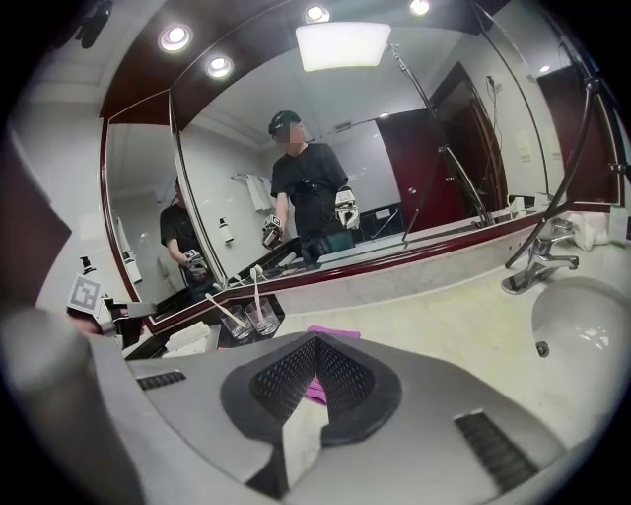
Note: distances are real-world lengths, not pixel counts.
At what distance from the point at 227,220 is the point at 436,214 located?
200.9cm

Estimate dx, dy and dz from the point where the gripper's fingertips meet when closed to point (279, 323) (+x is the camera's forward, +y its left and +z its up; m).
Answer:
(0.345, 0.116, -0.167)

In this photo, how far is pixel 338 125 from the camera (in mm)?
1632

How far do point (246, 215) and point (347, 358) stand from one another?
4.381ft

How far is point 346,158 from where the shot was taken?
2.058 metres

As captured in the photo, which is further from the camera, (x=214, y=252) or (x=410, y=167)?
(x=410, y=167)

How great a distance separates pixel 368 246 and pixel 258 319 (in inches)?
29.19

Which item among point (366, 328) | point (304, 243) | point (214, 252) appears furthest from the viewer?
point (304, 243)

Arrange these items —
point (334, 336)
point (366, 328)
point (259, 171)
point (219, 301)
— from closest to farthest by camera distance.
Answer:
point (334, 336) < point (366, 328) < point (219, 301) < point (259, 171)

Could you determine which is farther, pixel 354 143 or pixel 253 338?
pixel 354 143

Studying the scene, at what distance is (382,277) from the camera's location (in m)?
0.365

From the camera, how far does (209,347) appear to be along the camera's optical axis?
34.9 centimetres

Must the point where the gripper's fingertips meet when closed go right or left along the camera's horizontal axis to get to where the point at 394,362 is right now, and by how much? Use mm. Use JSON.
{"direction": "right", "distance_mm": 45}

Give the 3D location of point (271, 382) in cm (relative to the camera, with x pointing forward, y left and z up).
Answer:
(5.9, 2.3, -6.3)

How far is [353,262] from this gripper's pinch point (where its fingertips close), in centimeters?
29.4

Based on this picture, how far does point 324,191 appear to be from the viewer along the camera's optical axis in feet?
3.015

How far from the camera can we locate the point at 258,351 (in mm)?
72

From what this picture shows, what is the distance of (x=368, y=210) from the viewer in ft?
7.512

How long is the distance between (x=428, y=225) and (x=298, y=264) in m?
1.478

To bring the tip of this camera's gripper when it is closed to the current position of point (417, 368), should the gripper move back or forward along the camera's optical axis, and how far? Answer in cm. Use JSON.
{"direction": "back", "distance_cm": 5.6}

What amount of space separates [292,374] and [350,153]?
8.549 feet

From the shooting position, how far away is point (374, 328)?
314mm

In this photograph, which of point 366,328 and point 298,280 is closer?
point 366,328

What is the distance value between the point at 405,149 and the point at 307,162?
119.2 centimetres

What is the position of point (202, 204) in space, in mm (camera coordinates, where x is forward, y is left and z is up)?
(774, 722, 319)

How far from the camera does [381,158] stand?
6.377 feet

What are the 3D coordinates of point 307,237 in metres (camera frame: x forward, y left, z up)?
(1.053, 0.072, 0.129)
